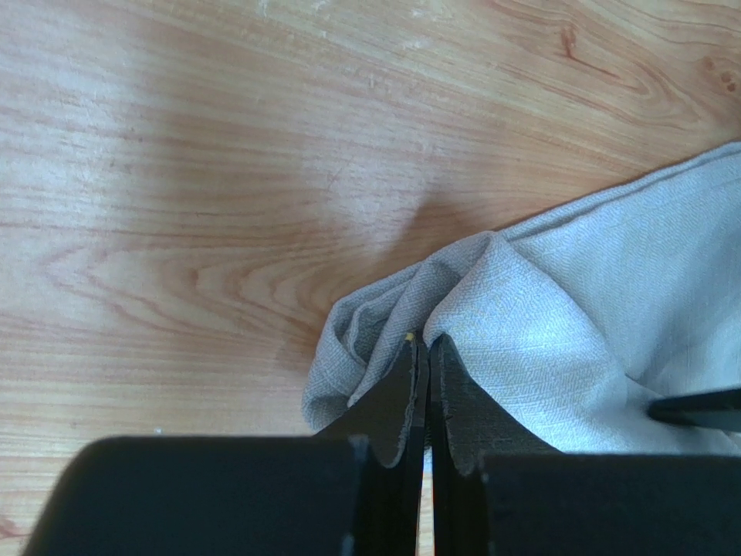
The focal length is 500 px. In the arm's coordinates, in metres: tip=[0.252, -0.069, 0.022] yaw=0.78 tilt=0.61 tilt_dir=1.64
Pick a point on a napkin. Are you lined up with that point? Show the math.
Napkin: at (650, 289)
Spot straight below the gripper: (409, 322)
Gap right in the picture ≈ 0.105 m
Gap up in the picture ≈ -0.008 m (measured in the arm's xy plane; from this camera angle, the point appears above the landing spot)
Picture right, in the arm's axes = (cos(yaw), sin(yaw)) = (cos(0.78), sin(0.78)) = (0.711, 0.703)
Picture up, in the arm's axes = (-sin(yaw), cos(yaw)) = (-0.703, 0.711)
Move = gap right × picture right + gap up × picture up = 0.105 × (0.711, 0.703) + (-0.008) × (-0.703, 0.711) = (0.080, 0.068) m
Target = tip + move = (0.252, -0.069) + (0.080, 0.068) = (0.332, -0.001) m
Distance to move = √(0.080² + 0.068²) = 0.105 m
Lined up (within 0.02 m)? 0.105 ≥ 0.02, so no
